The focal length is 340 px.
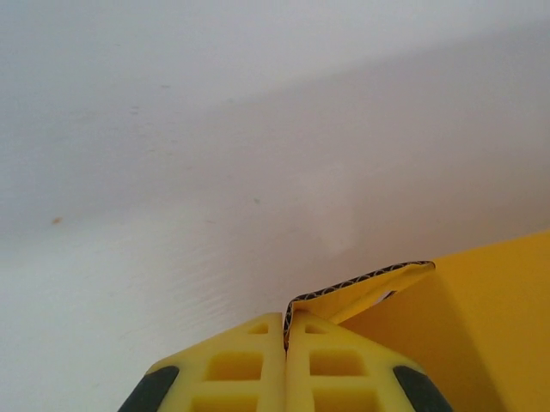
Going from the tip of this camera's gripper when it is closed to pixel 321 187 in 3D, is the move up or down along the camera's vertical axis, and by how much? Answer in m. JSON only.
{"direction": "up", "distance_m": 0.043}

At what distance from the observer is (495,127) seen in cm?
17.8

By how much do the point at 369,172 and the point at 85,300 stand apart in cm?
14.4

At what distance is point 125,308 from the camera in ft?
0.492

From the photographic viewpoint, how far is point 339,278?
16.7 cm

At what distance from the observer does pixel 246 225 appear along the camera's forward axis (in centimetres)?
15.8

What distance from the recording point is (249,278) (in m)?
0.159

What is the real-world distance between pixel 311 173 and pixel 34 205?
0.122 m

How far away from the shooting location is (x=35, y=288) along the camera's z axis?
0.143 metres

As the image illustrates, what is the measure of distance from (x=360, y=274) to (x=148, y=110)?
0.127m

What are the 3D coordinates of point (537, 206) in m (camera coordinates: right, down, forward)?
(0.148, 0.000, 0.186)

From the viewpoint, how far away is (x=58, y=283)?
0.473ft

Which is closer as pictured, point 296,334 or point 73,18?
point 296,334

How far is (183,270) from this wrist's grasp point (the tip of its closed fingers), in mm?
74

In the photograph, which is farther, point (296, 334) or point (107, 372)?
point (107, 372)

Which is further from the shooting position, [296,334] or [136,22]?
[136,22]

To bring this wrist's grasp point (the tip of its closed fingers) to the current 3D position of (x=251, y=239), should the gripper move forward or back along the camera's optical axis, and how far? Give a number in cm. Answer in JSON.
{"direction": "forward", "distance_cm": 6.5}

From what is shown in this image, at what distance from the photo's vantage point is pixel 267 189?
15.9cm

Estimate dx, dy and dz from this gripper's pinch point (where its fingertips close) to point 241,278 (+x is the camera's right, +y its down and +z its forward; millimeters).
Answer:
(-17, 0, 66)

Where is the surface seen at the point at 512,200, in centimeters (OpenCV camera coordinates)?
(13.2, -0.3, 18.3)

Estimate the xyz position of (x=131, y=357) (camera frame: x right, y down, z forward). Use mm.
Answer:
(-64, 69, 152)

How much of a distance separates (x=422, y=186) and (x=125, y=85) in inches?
5.90

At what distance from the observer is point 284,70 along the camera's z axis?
15.7cm

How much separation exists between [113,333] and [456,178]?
0.185 meters

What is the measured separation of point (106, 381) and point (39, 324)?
0.127ft
